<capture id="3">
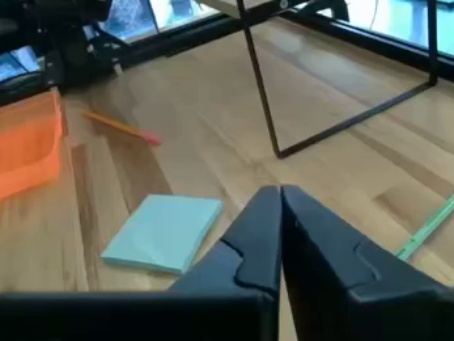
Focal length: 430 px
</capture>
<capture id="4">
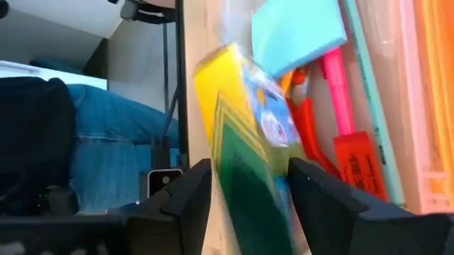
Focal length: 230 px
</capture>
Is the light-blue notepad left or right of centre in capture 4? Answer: Right.
